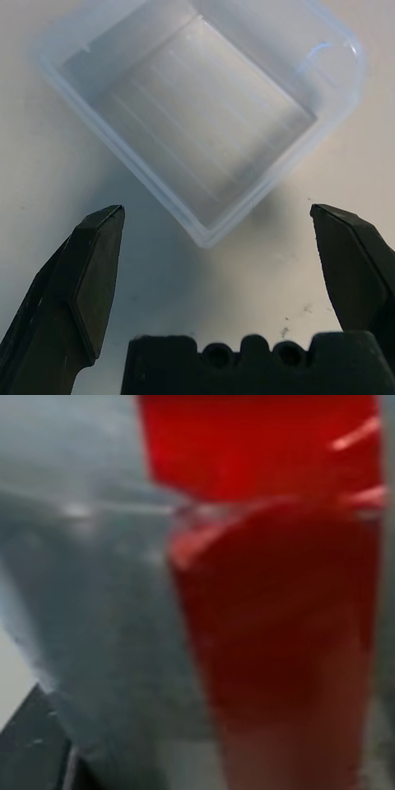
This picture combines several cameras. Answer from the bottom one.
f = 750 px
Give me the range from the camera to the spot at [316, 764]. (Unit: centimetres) approx. 7.4 cm
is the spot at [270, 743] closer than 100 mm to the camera yes
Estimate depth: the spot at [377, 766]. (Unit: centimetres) approx. 7.7 cm
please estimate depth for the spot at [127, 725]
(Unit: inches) approx. 2.9 in
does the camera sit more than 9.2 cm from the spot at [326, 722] no
